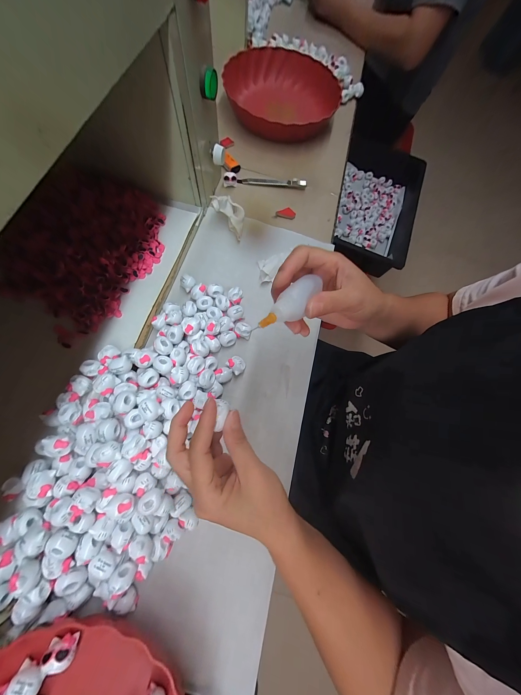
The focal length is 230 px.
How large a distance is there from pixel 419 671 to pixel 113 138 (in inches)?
25.20

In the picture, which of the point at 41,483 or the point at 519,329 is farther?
the point at 41,483

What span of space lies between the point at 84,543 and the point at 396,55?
100.5 cm

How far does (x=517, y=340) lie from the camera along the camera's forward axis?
172 millimetres

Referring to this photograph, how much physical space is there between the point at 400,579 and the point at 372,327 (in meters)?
0.21

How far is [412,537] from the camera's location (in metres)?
0.17

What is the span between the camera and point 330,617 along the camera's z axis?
0.621 feet

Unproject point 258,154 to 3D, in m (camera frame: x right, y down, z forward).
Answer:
(-0.004, -0.427, 0.500)

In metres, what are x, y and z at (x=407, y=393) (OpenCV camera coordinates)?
(0.142, 0.045, 0.218)

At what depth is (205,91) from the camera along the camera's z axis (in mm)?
289

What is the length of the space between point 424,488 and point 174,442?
201mm

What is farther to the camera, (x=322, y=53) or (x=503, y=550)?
(x=322, y=53)

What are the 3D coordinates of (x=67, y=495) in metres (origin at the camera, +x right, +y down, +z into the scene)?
(-0.202, 0.155, 0.236)

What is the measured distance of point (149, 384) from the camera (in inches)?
11.26

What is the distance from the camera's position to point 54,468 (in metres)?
0.24

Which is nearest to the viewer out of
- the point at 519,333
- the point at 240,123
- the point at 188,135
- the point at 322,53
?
the point at 519,333

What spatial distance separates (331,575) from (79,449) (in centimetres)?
28.1

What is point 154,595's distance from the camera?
9.98 inches

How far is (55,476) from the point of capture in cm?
23.9

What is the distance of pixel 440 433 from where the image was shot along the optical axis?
18.3cm

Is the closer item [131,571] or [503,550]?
[503,550]

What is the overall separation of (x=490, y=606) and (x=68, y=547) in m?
0.33

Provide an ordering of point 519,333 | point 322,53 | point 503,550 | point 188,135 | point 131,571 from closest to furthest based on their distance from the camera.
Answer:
point 503,550 < point 519,333 < point 131,571 < point 188,135 < point 322,53
